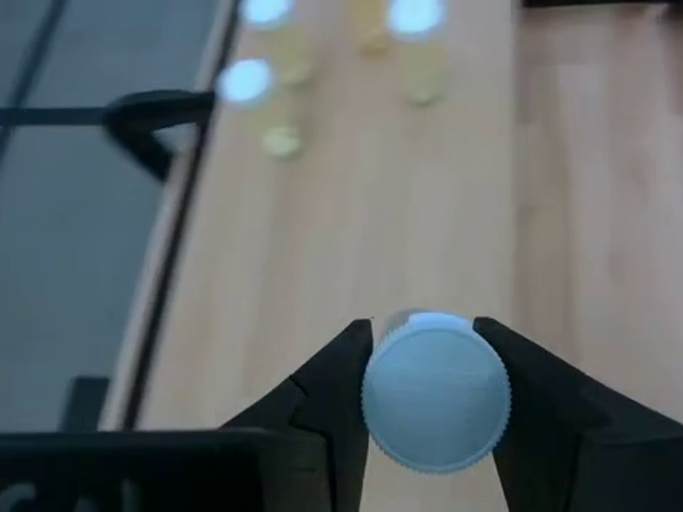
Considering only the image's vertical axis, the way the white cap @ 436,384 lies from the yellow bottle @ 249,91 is down.
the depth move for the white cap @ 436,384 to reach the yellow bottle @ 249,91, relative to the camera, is farther
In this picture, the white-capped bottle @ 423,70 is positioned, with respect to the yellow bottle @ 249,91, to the right.
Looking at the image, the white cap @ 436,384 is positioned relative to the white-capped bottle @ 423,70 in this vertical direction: down.
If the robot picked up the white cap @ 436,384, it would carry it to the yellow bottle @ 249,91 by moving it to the left in the frame.
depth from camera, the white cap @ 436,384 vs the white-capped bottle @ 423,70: closer
